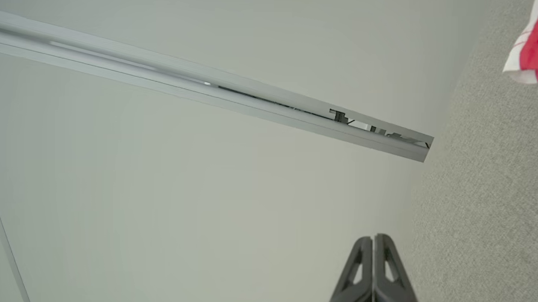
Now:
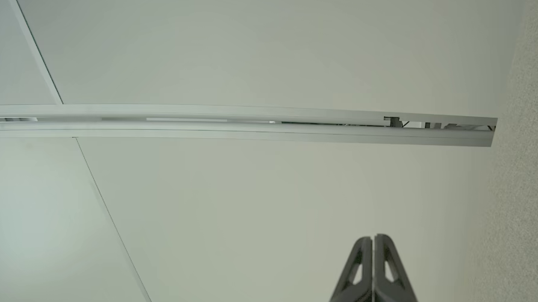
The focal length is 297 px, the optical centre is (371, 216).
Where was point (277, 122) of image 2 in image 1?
[213, 85]
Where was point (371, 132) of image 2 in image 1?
[315, 121]
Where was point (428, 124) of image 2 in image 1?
[373, 128]
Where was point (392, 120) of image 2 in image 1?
[337, 114]
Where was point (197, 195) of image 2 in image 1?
[98, 145]
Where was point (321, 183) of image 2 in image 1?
[250, 162]
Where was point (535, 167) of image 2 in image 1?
[458, 184]
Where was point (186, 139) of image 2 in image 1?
[97, 78]
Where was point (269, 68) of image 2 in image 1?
[215, 26]
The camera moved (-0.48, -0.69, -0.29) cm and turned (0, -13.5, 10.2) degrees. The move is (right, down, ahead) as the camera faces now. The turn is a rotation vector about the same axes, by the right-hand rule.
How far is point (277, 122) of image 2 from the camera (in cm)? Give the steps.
Match in image 1: (213, 85)
Lens distortion: small
With the camera's turn undone = (213, 85) rotated by (0, 13.5, -10.2) degrees = (276, 119)
Disparity in y = 119 - 122 = -3 px, too small to triangulate
Estimated depth ≈ 67.8 cm
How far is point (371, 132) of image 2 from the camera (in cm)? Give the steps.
Match in image 1: (315, 121)
Lens distortion: small
With the camera's turn undone = (315, 121) rotated by (0, 13.5, -10.2) degrees = (370, 128)
Disparity in y = 128 - 132 = -4 px, too small to triangulate
Estimated depth ≈ 68.1 cm
